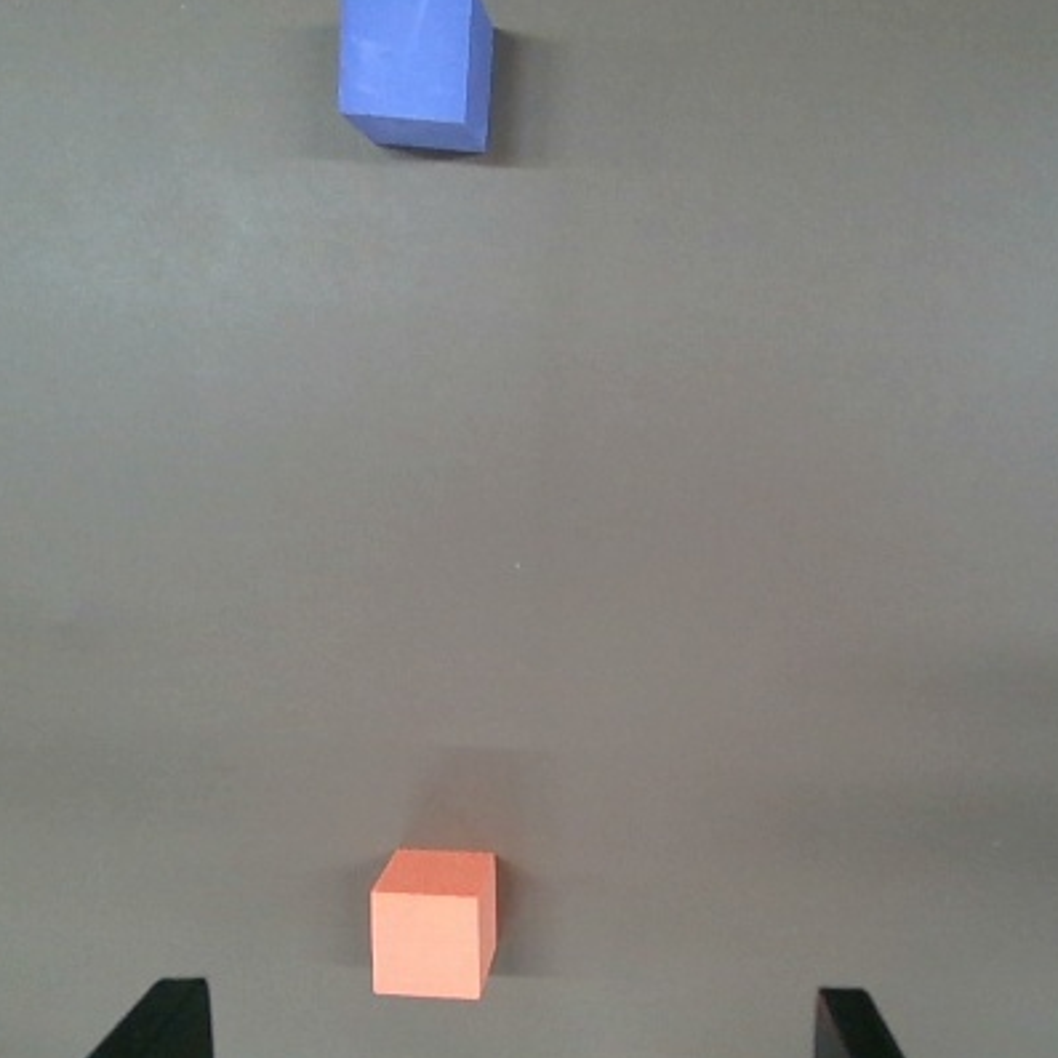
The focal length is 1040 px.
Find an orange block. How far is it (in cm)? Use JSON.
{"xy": [433, 899], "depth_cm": 56.8}
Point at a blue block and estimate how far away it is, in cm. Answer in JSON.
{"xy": [414, 41], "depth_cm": 46.7}
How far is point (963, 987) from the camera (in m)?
0.625
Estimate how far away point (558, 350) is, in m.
0.554
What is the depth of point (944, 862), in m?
0.608
